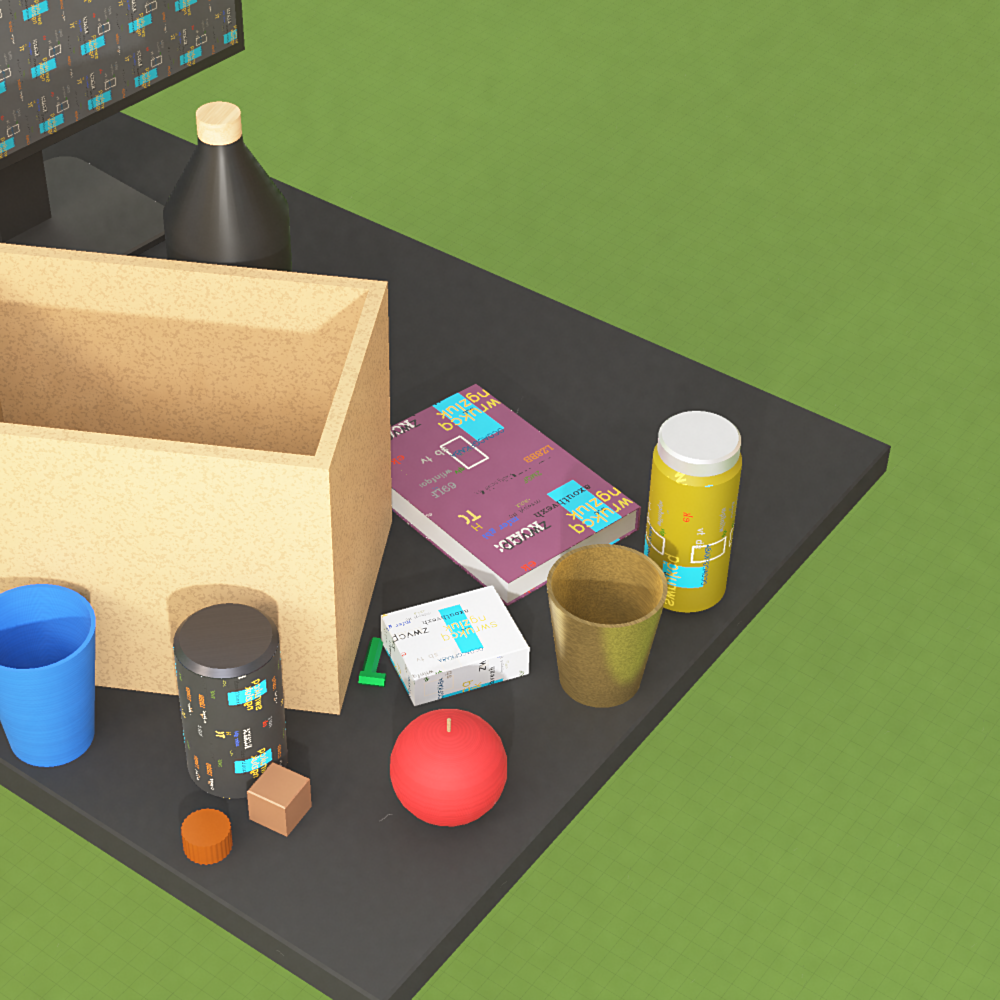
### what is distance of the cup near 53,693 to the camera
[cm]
130 centimetres or so.

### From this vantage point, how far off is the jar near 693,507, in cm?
About 140 centimetres from the camera.

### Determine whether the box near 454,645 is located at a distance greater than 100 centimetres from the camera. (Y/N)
Y

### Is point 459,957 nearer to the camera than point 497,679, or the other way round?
Looks like point 497,679.

